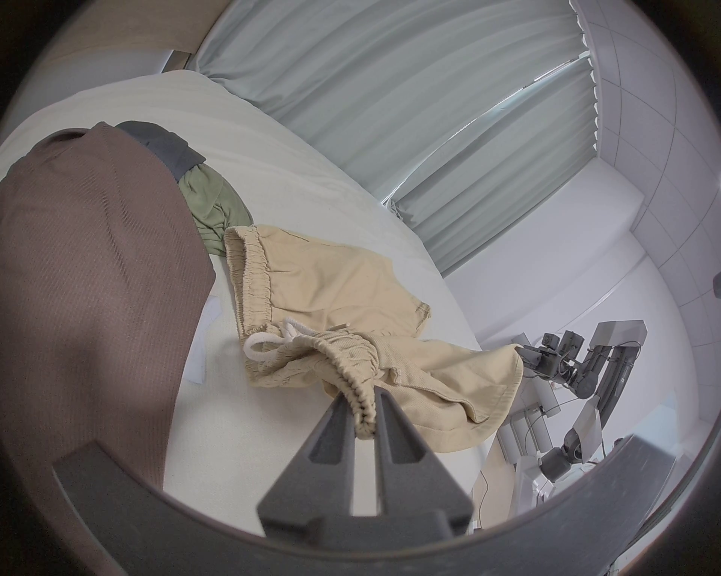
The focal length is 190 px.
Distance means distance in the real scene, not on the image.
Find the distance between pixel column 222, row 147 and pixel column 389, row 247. ~603 millimeters
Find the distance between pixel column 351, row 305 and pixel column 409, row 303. ~247 millimeters
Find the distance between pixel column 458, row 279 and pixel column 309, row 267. ~2253 millimeters
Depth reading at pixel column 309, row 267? ~270 millimeters
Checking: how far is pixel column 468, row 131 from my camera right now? ~963 millimeters
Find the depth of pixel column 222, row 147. ~287 millimeters
